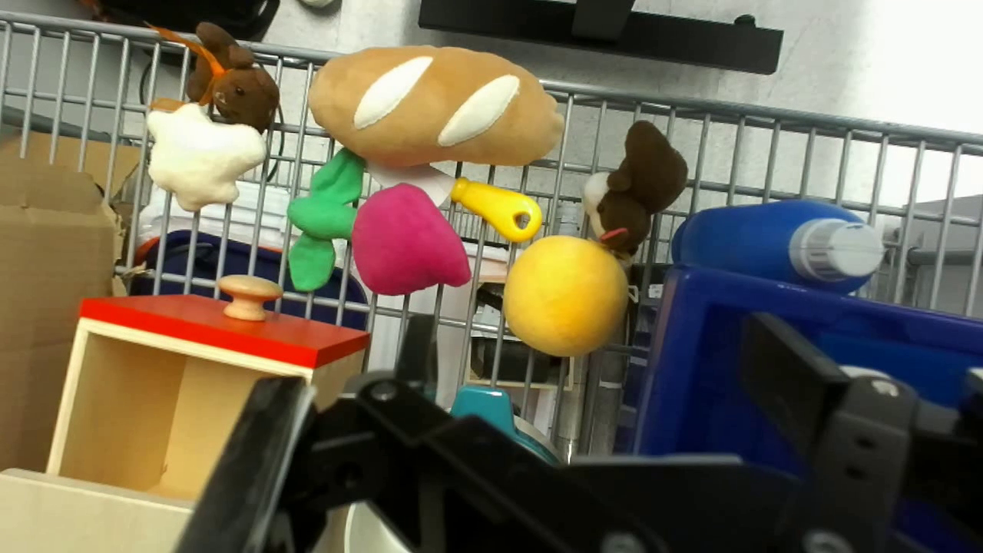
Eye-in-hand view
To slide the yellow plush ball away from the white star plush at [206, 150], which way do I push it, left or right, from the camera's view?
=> right
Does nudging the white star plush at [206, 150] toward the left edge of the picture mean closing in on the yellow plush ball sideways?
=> no
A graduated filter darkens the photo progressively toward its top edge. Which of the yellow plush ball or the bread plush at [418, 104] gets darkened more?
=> the bread plush
